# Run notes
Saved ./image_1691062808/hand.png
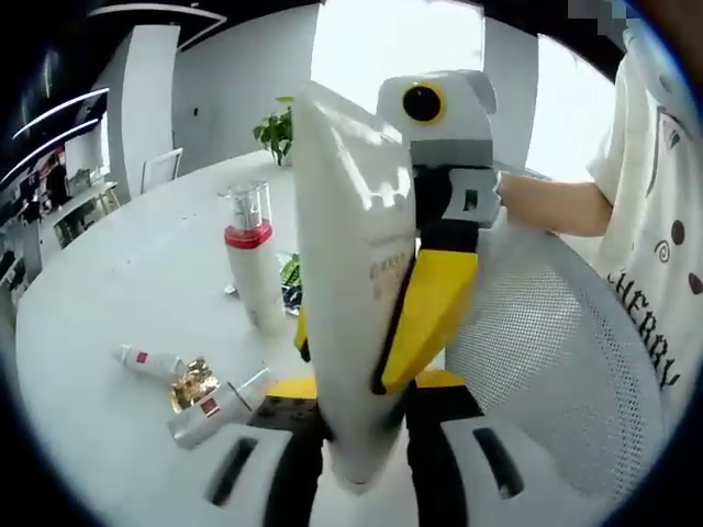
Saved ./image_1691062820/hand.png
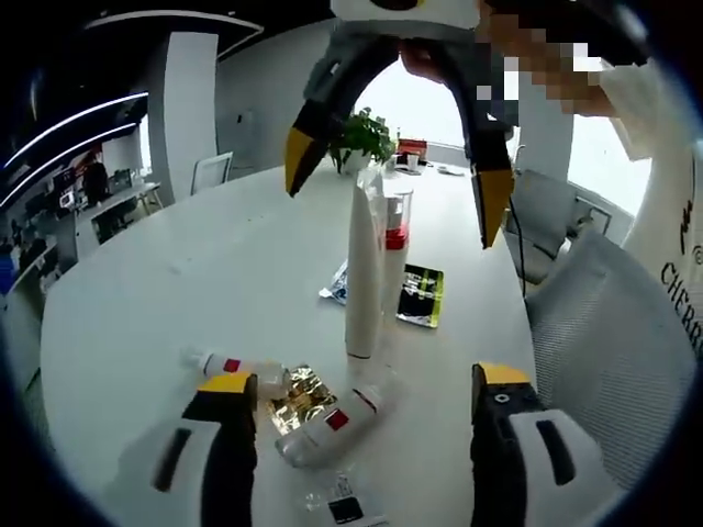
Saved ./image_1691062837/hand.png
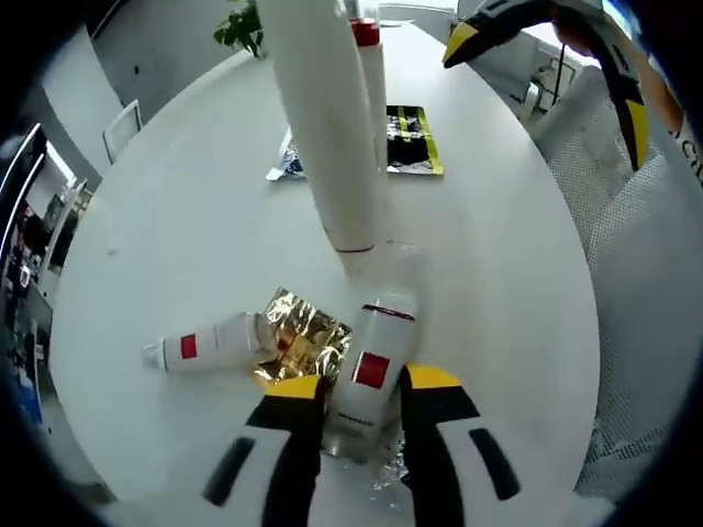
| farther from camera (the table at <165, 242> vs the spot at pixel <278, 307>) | the table at <165, 242> |
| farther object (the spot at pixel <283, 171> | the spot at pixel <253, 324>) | the spot at pixel <283, 171> |
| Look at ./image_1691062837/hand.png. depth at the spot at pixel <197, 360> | 105 millimeters |
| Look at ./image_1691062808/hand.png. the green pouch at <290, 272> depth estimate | 334 millimeters |
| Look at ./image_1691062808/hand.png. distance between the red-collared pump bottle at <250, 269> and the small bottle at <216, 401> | 123 millimeters |
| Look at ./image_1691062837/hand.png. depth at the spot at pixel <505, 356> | 116 millimeters |
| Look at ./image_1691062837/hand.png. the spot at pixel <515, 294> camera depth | 131 millimeters |
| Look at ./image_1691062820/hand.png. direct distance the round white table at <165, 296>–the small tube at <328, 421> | 333 millimeters |
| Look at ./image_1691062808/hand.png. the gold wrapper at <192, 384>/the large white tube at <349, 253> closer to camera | the large white tube |
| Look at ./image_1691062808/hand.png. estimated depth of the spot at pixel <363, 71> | 1793 millimeters |
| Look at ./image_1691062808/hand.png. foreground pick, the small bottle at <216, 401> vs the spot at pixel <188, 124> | the small bottle at <216, 401> |
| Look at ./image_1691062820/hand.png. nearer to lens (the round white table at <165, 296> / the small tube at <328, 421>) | the small tube |
